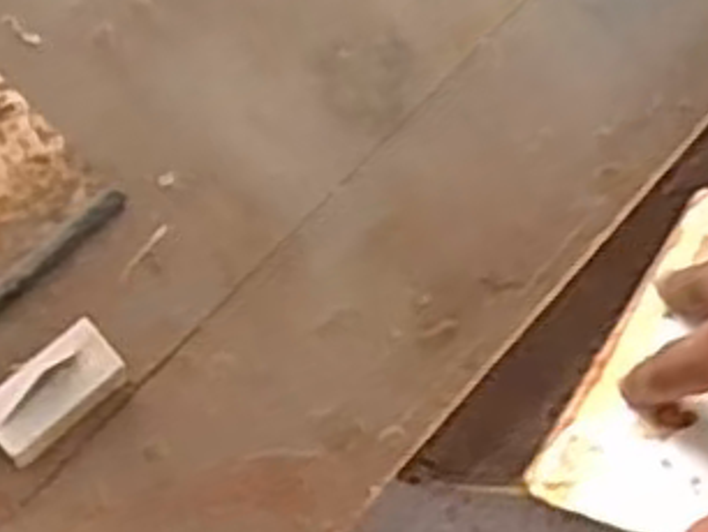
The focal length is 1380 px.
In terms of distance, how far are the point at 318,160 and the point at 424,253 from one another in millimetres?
61

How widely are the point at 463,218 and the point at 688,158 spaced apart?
3.86 inches

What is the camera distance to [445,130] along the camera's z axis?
23.37 inches

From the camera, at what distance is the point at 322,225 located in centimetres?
57.7

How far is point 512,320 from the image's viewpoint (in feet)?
1.83

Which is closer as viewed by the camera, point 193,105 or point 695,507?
point 695,507

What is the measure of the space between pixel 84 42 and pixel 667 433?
29.7cm

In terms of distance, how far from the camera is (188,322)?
55.9cm

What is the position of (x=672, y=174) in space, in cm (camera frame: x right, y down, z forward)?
(13.3, -3.8, 58.2)

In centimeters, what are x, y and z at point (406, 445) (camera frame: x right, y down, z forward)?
(2.0, 6.9, 53.6)

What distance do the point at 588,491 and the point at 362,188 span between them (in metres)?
0.16

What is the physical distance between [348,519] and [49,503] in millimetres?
114

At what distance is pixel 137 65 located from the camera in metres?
0.60

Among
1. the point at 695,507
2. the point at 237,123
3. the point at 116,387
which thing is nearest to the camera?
the point at 695,507

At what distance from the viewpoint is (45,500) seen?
527 millimetres

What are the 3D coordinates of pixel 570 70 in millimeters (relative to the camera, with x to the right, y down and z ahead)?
(95, -86, 608)

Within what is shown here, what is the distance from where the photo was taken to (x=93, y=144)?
583 millimetres

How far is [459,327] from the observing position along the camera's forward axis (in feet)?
1.83

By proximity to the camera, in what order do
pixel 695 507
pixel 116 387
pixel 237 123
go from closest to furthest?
pixel 695 507 → pixel 116 387 → pixel 237 123

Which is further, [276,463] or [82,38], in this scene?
[82,38]

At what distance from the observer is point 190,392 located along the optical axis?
0.55m

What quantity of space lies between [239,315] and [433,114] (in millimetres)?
123

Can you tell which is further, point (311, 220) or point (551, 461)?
point (311, 220)
